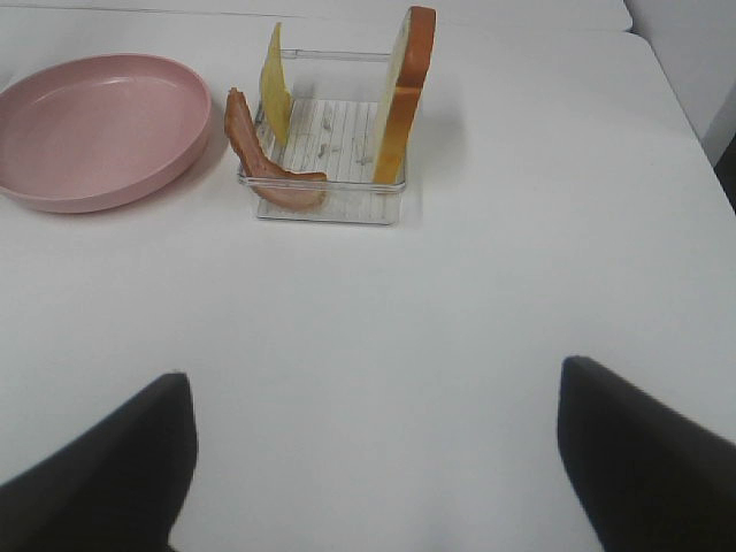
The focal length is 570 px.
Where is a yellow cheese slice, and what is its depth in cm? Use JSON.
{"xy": [274, 94], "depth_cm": 52.4}
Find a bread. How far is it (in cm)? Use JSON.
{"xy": [412, 48], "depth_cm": 42.2}
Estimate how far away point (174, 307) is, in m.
0.426
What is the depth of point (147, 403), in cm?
10.0
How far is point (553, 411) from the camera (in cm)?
37.6
